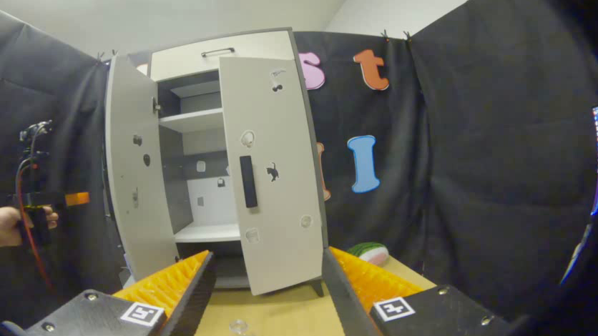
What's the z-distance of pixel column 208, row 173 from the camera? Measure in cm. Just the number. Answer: 90.4
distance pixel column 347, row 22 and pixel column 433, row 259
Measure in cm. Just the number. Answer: 247.3
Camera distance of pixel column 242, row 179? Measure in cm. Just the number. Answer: 58.7
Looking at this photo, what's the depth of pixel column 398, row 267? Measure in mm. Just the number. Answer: 924
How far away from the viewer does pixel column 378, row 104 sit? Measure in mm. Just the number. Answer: 1146
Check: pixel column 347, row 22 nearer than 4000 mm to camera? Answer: Yes
